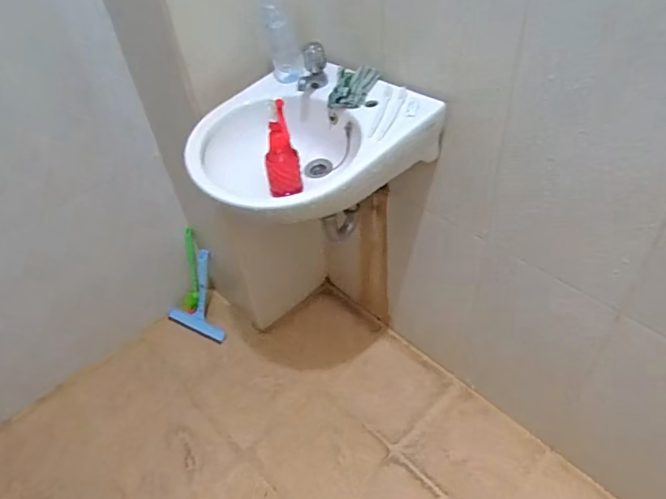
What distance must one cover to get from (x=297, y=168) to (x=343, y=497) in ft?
2.732

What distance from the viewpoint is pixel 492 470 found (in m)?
1.235

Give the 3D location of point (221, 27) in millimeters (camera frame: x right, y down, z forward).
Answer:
(-240, -479, 1064)

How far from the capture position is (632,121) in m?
0.720

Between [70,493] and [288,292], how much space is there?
83.1 cm

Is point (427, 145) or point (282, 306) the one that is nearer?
point (427, 145)

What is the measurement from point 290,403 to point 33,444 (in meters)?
0.752

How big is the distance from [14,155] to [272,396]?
3.313 feet

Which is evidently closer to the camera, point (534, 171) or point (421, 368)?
point (534, 171)

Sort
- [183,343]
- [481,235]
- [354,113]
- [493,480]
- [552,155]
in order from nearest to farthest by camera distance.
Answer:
[552,155] < [354,113] < [481,235] < [493,480] < [183,343]

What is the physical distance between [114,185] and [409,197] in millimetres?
932

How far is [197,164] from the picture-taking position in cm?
98.0

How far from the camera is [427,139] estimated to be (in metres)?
0.965

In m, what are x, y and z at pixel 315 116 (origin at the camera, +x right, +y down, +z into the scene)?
(-0.036, -0.285, 1.052)

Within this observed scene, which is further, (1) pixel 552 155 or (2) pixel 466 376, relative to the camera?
(2) pixel 466 376

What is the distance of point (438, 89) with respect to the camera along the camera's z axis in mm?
937

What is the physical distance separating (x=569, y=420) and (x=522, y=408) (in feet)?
0.391

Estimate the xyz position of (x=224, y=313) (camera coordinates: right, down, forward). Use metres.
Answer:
(-0.366, 0.217, 1.668)

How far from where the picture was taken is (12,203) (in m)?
1.439

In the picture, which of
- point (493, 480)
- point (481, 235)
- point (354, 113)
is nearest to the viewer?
point (354, 113)

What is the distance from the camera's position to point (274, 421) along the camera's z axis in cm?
141.0

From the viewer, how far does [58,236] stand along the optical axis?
5.101 ft

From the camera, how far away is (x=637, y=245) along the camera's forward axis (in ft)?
2.678
